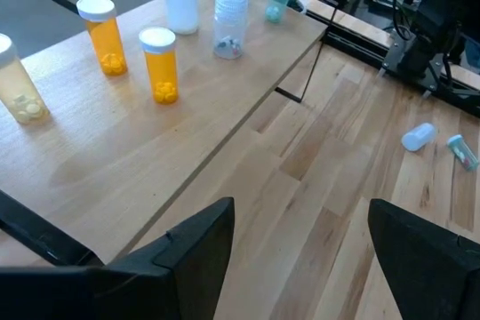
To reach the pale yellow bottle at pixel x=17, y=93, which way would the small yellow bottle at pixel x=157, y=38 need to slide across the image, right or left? left
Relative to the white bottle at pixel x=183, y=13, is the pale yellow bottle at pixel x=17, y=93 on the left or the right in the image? left
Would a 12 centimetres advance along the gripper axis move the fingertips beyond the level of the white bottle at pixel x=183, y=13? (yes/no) No
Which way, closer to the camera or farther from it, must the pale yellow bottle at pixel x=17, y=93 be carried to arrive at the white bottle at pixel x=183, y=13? farther
